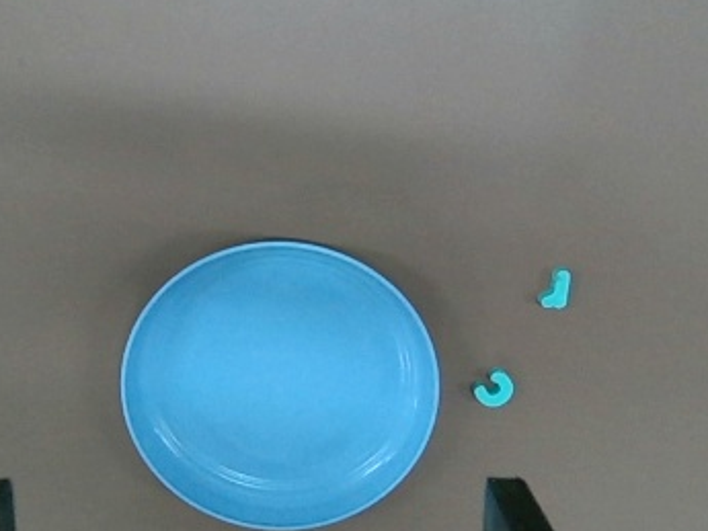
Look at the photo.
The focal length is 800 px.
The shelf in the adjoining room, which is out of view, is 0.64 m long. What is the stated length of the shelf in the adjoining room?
0.64 m

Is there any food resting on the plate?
No, it is empty.

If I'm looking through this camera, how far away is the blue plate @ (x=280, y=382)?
~521 mm.

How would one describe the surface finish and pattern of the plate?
Glossy and plain, without a pattern

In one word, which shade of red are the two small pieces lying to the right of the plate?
Turquoise

